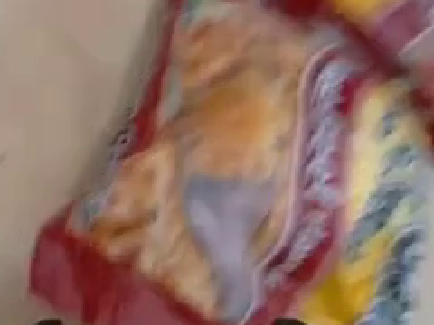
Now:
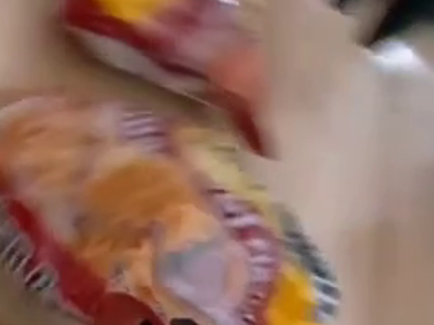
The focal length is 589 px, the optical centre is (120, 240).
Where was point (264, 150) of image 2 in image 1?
out of view
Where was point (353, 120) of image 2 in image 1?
out of view
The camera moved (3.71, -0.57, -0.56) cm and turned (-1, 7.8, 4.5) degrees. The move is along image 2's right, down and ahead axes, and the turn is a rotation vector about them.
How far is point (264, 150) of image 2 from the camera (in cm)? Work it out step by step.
Match in image 1: out of view, so can't triangulate
Estimated depth ~ 24.4 cm
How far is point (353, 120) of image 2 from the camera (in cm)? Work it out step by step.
Match in image 1: out of view, so can't triangulate
Estimated depth ~ 32.9 cm
